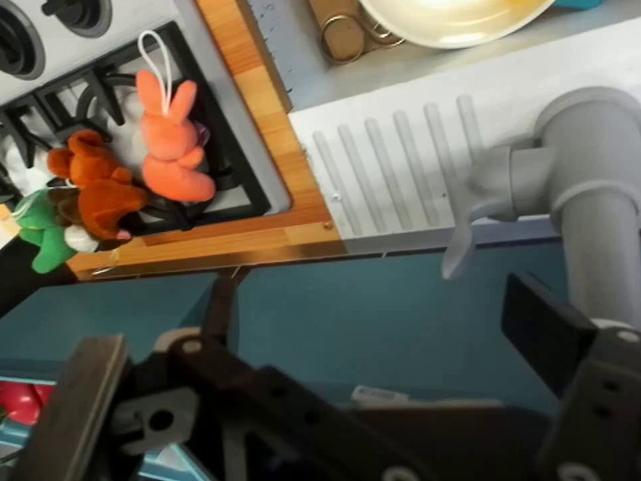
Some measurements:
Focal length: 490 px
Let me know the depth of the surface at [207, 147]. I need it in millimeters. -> about 338 mm
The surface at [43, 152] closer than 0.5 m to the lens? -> yes
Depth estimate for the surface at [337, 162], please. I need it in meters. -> about 0.333 m
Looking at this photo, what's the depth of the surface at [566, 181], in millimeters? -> about 222 mm
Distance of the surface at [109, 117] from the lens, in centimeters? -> about 34.8 cm
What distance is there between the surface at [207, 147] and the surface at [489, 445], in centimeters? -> about 29.3 cm
